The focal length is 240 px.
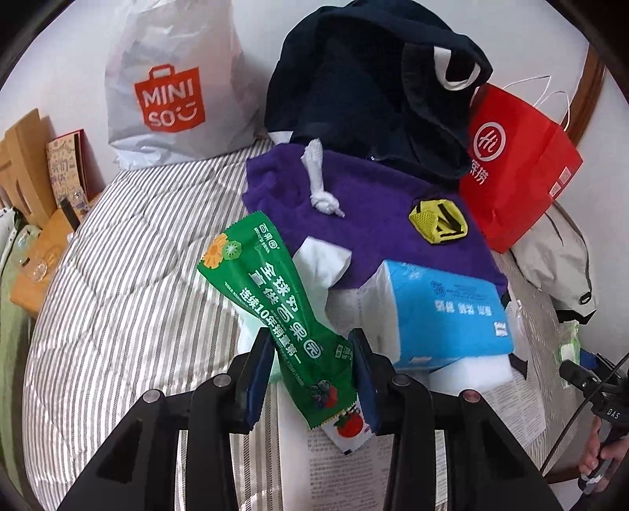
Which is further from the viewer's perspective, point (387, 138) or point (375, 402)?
point (387, 138)

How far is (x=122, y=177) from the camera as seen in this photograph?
26.7cm

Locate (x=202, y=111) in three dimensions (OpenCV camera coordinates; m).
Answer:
(-0.139, -0.207, 0.236)

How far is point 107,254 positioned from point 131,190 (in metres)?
0.114

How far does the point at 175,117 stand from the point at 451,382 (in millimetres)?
412

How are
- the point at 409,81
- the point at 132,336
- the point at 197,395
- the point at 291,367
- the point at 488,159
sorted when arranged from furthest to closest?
the point at 488,159 > the point at 409,81 > the point at 132,336 > the point at 291,367 > the point at 197,395

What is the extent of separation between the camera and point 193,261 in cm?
21.9

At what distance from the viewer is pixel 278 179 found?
0.872ft

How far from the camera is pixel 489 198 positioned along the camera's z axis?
12.45 inches

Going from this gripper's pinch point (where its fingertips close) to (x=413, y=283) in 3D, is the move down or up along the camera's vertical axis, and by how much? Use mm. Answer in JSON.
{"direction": "up", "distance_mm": 26}

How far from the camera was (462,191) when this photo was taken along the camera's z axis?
1.260ft

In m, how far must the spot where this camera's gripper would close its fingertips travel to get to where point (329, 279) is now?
0.058

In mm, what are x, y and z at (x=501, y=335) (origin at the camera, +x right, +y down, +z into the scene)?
(186, 62, 176)

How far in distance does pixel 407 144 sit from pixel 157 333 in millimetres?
461

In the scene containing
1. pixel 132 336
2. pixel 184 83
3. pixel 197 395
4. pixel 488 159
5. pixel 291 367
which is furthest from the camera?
pixel 488 159

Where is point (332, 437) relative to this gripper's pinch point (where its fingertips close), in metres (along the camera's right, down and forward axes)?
(0.016, 0.090, 0.022)

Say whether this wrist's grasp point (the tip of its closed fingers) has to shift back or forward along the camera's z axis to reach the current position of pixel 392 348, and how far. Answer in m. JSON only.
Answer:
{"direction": "forward", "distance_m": 0.031}

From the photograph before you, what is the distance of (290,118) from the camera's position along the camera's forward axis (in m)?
0.328

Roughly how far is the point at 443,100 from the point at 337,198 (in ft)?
0.936

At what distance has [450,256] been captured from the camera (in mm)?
304

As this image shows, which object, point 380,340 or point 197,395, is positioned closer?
point 197,395

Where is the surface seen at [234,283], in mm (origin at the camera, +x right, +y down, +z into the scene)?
(-37, 5, 112)

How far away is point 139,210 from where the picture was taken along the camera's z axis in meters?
0.240

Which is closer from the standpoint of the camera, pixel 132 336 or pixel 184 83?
pixel 132 336

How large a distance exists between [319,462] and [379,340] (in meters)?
0.109

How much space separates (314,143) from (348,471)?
33.1 centimetres

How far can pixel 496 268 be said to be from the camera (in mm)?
275
